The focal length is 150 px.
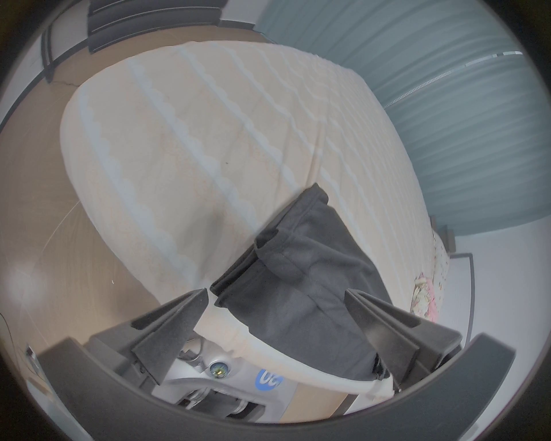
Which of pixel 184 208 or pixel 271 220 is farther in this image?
pixel 271 220

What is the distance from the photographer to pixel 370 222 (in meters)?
0.275

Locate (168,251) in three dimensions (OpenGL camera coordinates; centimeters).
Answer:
(-8.6, -2.5, -10.5)

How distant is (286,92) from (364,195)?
248 millimetres

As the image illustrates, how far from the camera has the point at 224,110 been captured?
149 millimetres

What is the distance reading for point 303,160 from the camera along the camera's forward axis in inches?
7.91

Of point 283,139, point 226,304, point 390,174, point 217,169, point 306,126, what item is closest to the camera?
point 226,304

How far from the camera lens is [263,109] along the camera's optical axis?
0.594 feet

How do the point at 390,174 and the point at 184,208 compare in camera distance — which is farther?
the point at 390,174

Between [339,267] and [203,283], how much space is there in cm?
16.1

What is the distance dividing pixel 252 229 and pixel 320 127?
22.8 cm

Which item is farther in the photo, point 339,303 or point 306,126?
point 306,126

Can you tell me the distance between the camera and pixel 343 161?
0.255 meters

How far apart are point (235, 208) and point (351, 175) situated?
235 millimetres

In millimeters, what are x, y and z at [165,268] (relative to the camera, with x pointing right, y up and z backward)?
(-90, -39, -102)

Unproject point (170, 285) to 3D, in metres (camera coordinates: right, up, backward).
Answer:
(-0.087, -0.054, -0.103)

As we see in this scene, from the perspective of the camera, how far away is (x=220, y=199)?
0.436ft

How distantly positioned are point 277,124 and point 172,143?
0.455 feet

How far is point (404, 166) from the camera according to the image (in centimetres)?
62.3

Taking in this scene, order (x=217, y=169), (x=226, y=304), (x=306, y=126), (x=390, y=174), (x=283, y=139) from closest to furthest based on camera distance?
(x=226, y=304), (x=217, y=169), (x=283, y=139), (x=306, y=126), (x=390, y=174)

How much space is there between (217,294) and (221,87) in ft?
0.793

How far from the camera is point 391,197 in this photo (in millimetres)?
379

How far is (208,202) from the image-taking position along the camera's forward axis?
127mm
